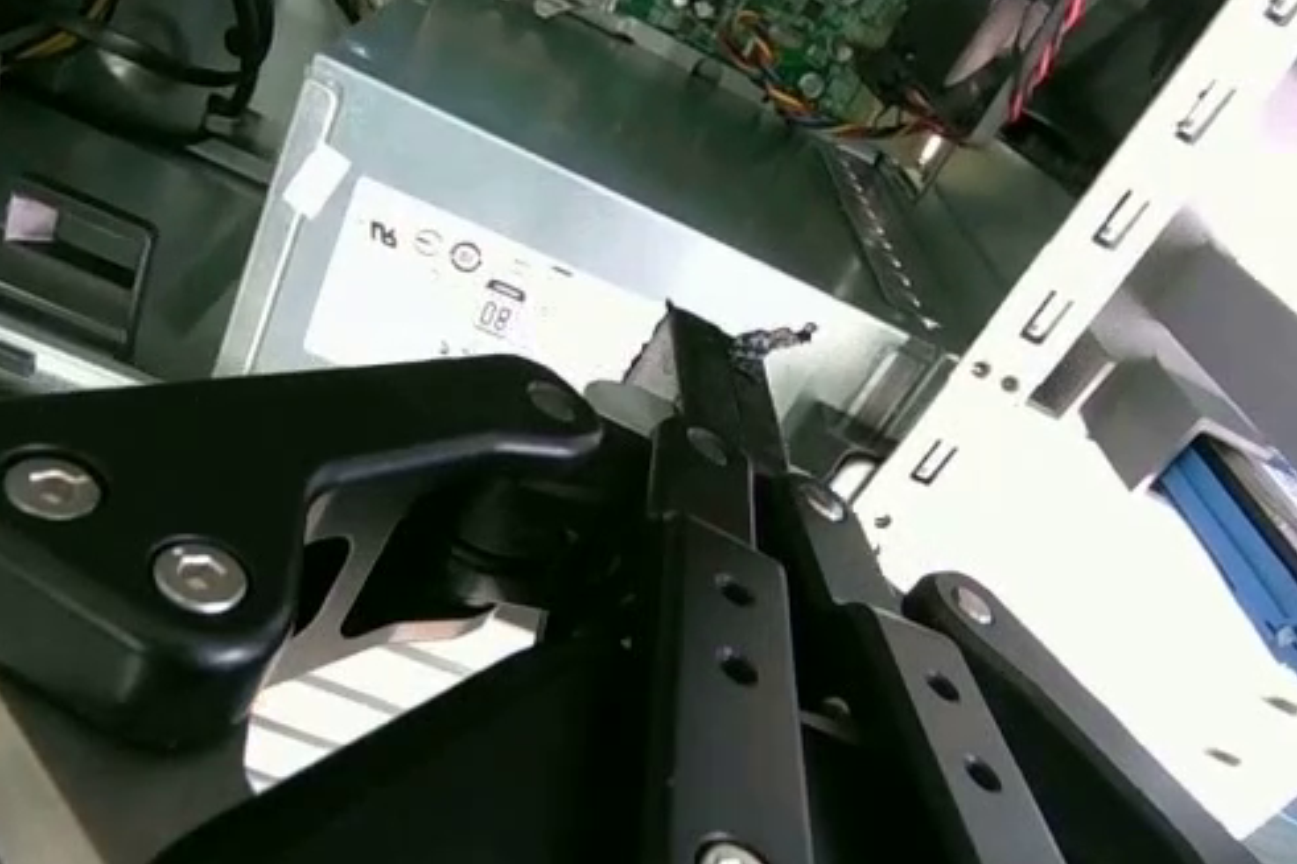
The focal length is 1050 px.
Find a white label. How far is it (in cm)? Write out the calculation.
Position in the image: (323, 170)
Edges: (296, 207), (337, 152)
Apparent size = √((337 - 296)² + (207 - 152)²) = 69 px
True size ≈ 1.4 cm
Depth = focal length · true size / apparent size = 1050 · 1.4 / 69 = 21.3 cm
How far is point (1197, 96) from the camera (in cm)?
17.7
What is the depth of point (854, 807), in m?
0.084
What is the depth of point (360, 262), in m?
0.215
